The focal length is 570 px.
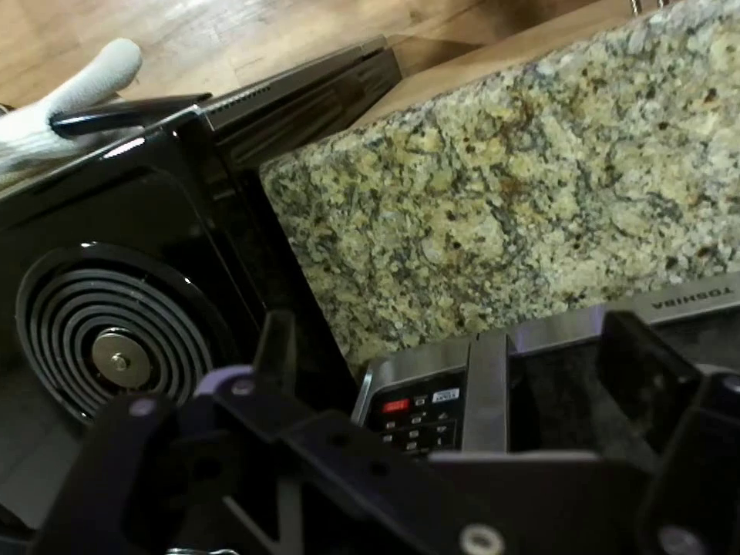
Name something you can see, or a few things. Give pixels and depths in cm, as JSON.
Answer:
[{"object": "handle", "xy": [487, 394], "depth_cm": 33.3}]

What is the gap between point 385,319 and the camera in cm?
51.8

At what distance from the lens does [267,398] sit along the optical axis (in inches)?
4.34

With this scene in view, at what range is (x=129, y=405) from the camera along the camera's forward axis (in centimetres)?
10.3

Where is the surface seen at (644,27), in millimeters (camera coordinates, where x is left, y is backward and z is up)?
(-180, -380, 164)

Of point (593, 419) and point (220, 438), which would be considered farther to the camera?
point (593, 419)

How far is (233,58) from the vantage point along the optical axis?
49.87 inches

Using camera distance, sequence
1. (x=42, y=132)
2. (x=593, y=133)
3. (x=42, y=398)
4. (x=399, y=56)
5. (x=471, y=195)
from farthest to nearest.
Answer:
1. (x=399, y=56)
2. (x=42, y=398)
3. (x=42, y=132)
4. (x=471, y=195)
5. (x=593, y=133)

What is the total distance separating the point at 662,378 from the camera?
133mm

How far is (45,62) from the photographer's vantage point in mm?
1368

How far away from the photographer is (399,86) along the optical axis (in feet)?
3.410

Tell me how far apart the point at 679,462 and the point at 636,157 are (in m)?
0.372

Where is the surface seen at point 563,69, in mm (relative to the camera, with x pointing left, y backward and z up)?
(-133, -397, 144)

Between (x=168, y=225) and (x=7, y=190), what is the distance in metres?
0.168

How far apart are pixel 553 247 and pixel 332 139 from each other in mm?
197

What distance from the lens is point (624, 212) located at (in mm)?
432

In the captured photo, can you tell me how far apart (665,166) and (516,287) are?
13.9 cm

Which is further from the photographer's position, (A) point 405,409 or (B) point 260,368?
(A) point 405,409
